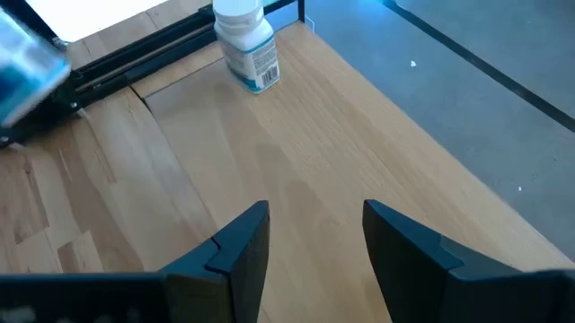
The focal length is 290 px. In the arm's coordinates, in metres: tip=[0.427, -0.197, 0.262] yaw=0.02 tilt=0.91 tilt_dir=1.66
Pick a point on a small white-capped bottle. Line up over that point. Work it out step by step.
Small white-capped bottle: at (244, 30)
Where the gripper would land: (320, 271)
Error right in the picture: about -0.055 m
Error up in the picture: about 0.178 m
Picture right, in the arm's axes = (cos(yaw), sin(yaw)) = (cos(0.02), sin(0.02)) = (1.000, 0.020)
Picture up, in the arm's axes = (-sin(yaw), cos(yaw)) = (-0.020, 1.000)
Move = error right * picture right + error up * picture up = -0.055 * (1.000, 0.020) + 0.178 * (-0.020, 1.000) = (-0.059, 0.177) m
Target = tip + move = (0.427, -0.197) + (-0.059, 0.177) = (0.368, -0.020) m
Distance to move = sqrt((-0.059)^2 + 0.177^2) = 0.187 m
Lined up before moving (within 0.02 m)? 0.187 >= 0.02, so no
